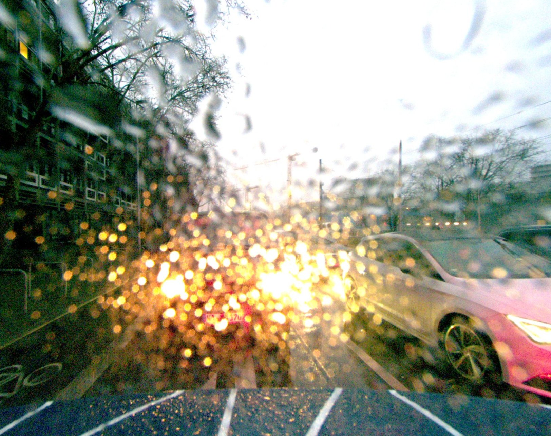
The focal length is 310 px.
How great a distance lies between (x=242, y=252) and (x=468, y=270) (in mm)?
3290

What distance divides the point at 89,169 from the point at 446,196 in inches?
2274

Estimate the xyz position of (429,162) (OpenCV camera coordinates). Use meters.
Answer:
(26.80, -9.73, 60.11)

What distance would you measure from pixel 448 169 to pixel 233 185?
39.4m

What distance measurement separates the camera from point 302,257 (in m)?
10.2

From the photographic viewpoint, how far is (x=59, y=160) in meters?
21.7

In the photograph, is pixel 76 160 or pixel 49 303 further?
pixel 76 160

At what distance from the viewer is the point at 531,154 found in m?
63.6

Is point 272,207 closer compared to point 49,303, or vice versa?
point 49,303

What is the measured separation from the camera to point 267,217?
237ft

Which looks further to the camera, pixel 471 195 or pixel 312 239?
pixel 471 195

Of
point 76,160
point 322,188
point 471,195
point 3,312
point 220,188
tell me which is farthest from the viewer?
point 471,195

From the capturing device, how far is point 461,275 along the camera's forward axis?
4.78 meters

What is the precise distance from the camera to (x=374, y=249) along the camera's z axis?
17.3 ft

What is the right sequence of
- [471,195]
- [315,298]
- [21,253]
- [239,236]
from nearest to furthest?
[239,236]
[315,298]
[21,253]
[471,195]

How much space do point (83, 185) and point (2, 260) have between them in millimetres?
20865

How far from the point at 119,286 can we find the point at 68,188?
21993 millimetres

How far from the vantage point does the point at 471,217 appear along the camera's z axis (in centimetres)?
7122

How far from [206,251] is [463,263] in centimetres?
395

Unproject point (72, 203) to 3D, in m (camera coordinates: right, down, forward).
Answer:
(-17.01, -1.24, 23.81)

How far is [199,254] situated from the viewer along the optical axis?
535 cm

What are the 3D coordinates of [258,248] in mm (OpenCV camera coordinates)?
(-337, 540, 5291)

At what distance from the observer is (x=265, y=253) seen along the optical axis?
215 inches
